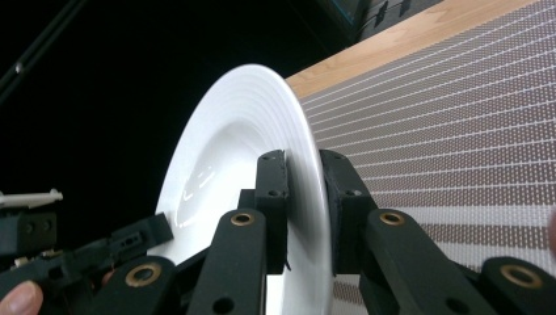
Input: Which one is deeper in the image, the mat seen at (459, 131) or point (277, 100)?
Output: The mat seen at (459, 131).
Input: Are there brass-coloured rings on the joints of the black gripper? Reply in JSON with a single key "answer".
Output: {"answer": "yes"}
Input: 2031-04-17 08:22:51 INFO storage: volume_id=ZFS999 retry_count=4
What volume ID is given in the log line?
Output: The volume ID is ZFS999.
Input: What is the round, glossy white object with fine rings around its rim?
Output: It is a white plate.
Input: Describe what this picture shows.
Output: A black gripper holds a white dish by its edge, tilted up beside a striped woven mat on a light wooden surface, with a dark area to the left.
